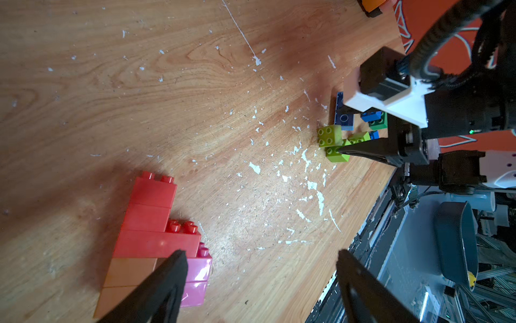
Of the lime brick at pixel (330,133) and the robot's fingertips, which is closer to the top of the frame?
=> The lime brick at pixel (330,133) is closer to the top edge than the robot's fingertips.
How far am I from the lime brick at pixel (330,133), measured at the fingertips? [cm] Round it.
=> My estimate: 24 cm.
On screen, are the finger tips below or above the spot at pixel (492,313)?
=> In the image, the finger tips are above the spot at pixel (492,313).
